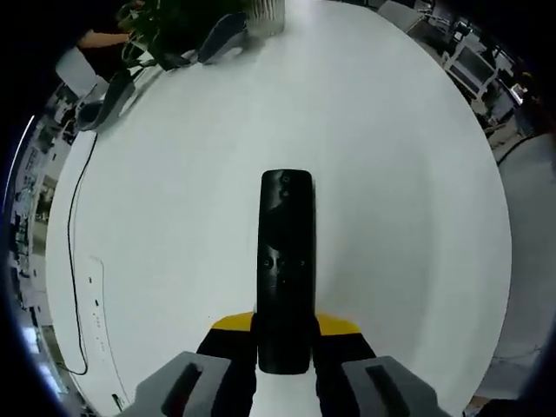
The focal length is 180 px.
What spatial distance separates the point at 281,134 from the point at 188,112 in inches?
5.22

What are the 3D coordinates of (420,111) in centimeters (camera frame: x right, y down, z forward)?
(17.7, -14.9, 16.1)

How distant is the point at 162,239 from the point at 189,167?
7.4cm

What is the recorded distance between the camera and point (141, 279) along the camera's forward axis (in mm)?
136

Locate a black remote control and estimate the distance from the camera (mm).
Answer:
[285, 261], 110 mm

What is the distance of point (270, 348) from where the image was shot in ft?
0.31

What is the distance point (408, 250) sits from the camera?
0.13 metres

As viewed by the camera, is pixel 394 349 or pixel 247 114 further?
pixel 247 114

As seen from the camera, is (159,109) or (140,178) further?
(159,109)

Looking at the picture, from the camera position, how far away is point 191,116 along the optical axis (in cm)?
17.2

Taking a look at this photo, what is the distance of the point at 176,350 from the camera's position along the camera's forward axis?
0.395 feet

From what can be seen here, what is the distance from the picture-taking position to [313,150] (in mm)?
151

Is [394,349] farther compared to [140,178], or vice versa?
[140,178]

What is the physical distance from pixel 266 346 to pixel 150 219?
0.16 meters

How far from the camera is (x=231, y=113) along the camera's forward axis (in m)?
0.17

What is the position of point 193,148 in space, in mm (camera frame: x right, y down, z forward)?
(-97, -78, 161)

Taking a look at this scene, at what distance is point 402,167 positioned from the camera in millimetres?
145

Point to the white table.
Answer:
(391, 157)

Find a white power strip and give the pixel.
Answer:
[94,304]

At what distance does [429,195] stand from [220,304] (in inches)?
8.37
